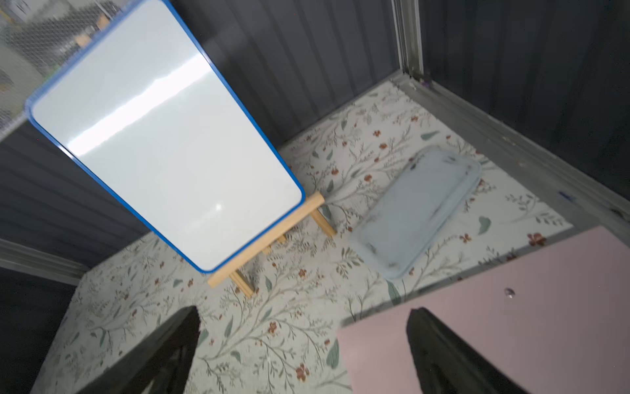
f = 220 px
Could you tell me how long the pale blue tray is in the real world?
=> The longest visible dimension of the pale blue tray is 8.1 in.
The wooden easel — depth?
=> The wooden easel is at a depth of 13.2 in.
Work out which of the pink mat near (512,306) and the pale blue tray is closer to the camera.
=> Weighing the pink mat against the pale blue tray for camera distance, the nearer is the pink mat.
